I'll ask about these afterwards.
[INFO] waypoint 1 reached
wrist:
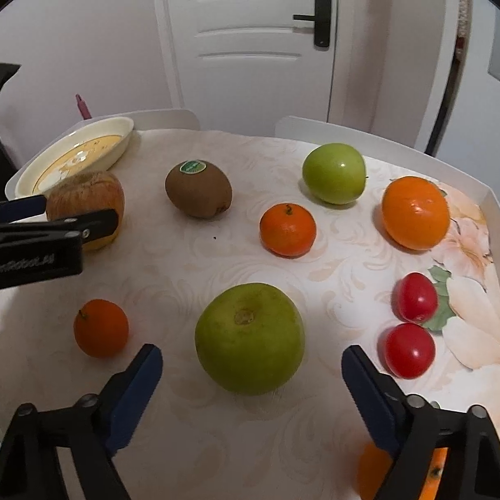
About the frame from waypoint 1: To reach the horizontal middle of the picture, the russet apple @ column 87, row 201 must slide right.
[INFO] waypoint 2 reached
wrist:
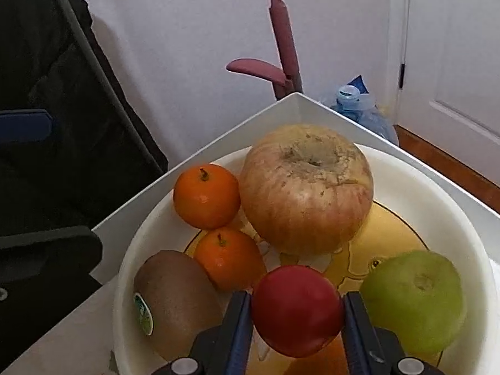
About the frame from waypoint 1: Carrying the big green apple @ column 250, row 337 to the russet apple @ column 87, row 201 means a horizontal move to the left in the frame.
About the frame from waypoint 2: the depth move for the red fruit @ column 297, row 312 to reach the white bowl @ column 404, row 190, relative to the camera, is farther
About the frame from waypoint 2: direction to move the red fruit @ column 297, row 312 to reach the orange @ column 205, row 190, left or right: left
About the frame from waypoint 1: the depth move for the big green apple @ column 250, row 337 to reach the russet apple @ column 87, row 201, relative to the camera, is farther
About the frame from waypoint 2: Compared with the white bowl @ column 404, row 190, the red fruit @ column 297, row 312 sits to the left in the photo.
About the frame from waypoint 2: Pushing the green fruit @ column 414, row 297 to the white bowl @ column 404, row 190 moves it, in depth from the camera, farther
